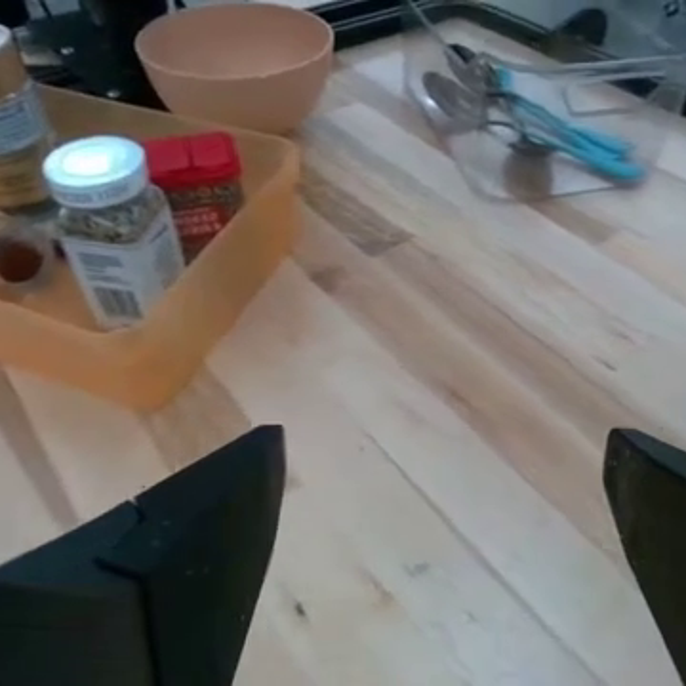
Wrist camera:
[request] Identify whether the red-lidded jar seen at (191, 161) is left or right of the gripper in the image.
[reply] Left.
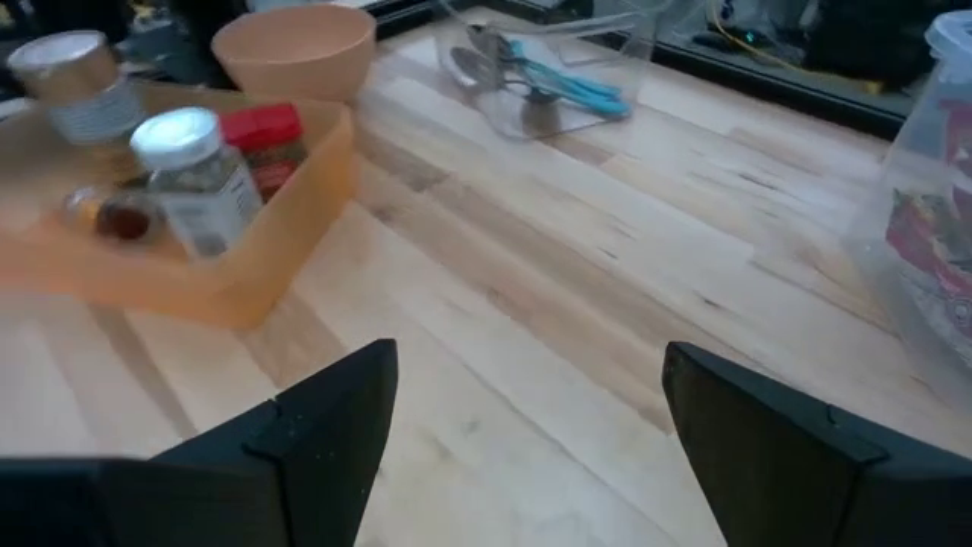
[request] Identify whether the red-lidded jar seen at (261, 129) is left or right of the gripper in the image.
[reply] Left.
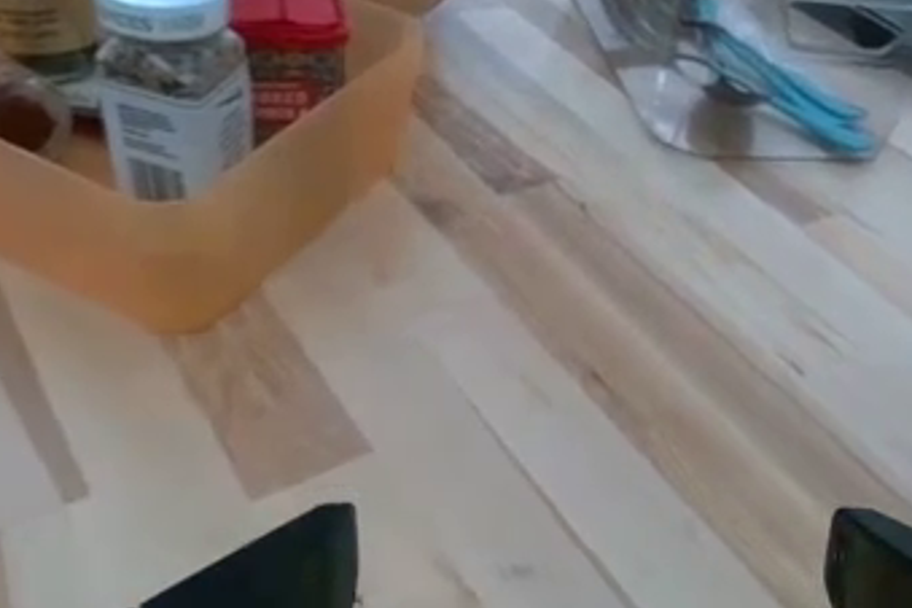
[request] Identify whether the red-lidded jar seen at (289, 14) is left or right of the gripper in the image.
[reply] Left.
